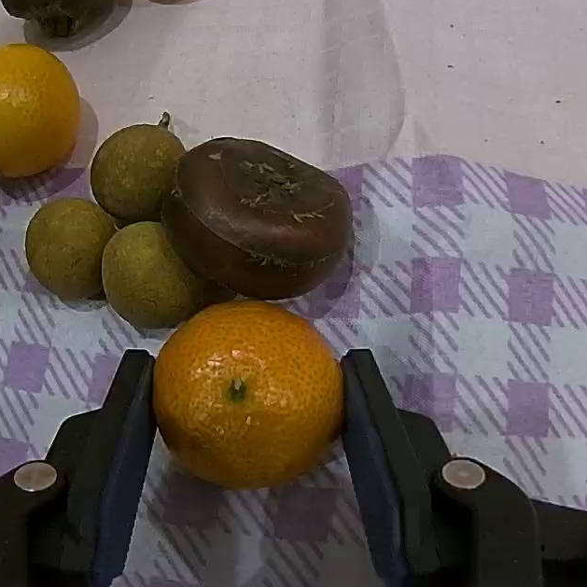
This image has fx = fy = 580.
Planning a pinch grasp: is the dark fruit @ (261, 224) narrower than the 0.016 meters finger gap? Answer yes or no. no
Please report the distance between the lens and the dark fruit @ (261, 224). about 11.4 centimeters
